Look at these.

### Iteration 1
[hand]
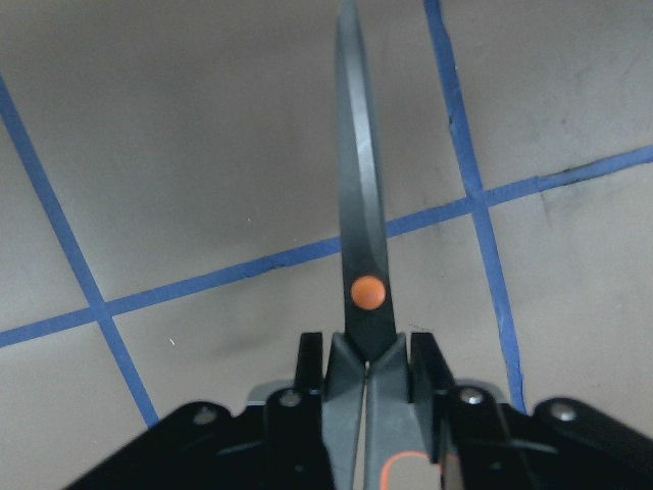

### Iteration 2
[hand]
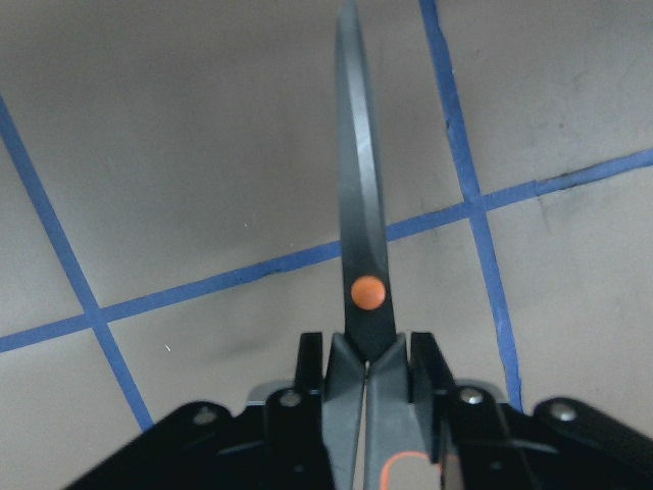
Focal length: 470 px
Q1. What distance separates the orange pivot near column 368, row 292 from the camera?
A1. Around 14.1 centimetres

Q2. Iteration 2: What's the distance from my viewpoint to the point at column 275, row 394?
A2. Around 11.0 centimetres

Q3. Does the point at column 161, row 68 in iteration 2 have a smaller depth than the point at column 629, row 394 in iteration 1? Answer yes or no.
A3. Yes

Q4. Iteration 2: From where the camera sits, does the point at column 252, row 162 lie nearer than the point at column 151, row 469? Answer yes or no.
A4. No

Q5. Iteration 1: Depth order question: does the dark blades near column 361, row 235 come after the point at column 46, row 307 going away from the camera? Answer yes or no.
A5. No

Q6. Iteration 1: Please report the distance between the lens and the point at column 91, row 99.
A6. Around 26.3 centimetres

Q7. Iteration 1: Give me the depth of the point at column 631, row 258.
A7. Around 28.7 centimetres

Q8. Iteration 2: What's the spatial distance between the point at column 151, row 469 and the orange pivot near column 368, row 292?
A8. Around 7.6 centimetres

